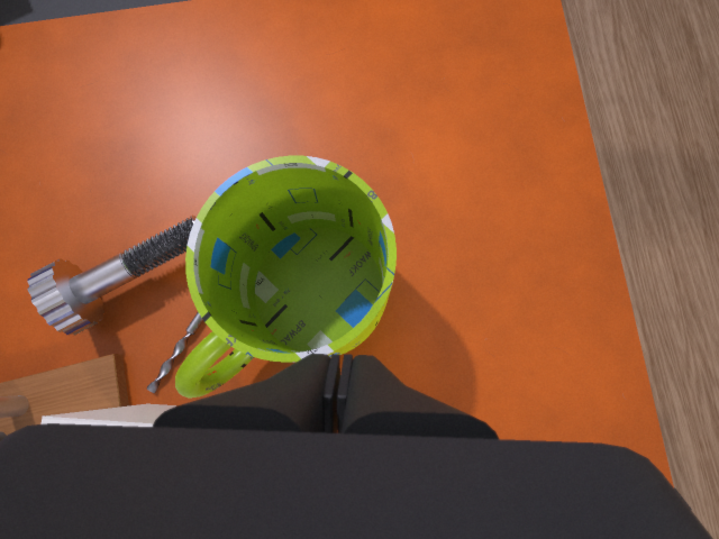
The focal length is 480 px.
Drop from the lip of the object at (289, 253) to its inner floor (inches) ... 3.0
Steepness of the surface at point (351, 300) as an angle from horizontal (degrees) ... 0
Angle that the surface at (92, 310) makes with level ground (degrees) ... 90
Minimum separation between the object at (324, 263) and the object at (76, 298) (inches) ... 0.9
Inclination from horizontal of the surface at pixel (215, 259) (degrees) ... 88
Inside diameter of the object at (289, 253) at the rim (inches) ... 3.0
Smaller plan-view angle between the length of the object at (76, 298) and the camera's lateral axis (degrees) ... 28
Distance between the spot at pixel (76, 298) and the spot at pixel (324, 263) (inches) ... 5.0
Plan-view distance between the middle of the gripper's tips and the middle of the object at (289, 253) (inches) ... 2.1
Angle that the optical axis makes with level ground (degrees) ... 77
